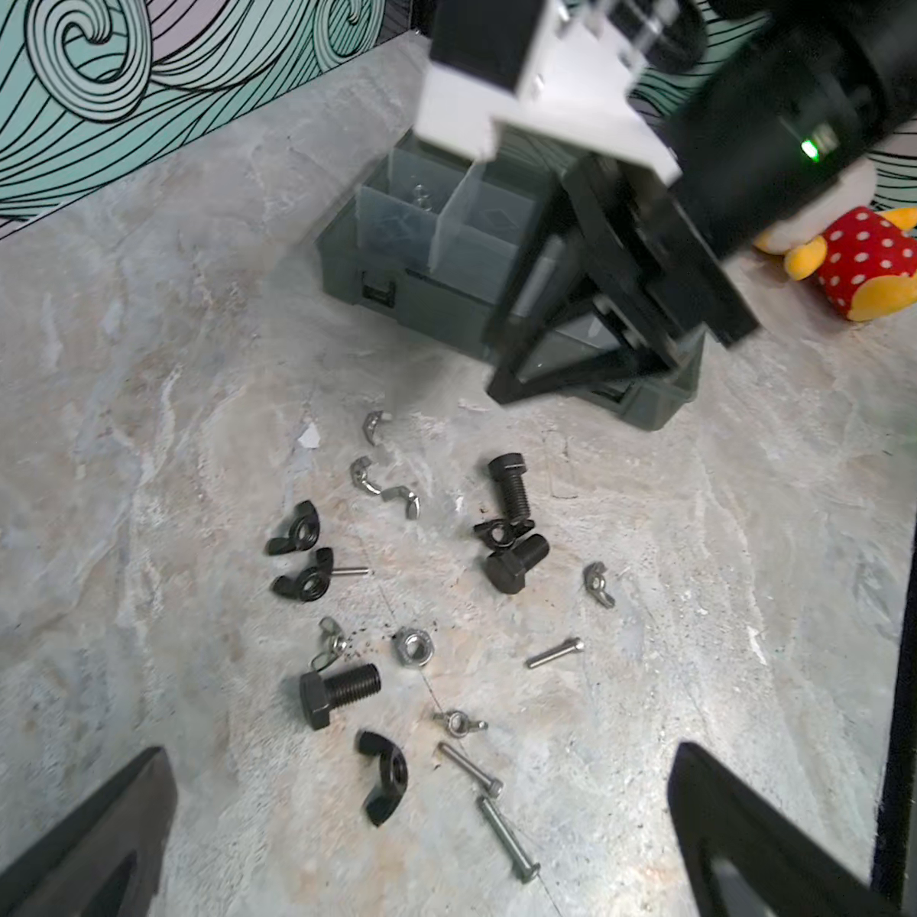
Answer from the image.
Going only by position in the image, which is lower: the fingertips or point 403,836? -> point 403,836
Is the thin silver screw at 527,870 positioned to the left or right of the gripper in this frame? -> right
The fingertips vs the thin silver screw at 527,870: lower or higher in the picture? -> higher
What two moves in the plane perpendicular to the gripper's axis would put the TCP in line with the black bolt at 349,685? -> left by 0.039m, down by 0.131m
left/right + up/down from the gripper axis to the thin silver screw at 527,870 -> right by 0.050m, down by 0.185m
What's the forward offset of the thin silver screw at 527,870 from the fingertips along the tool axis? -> about 0.076m
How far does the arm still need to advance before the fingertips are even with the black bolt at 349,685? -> about 0.131m
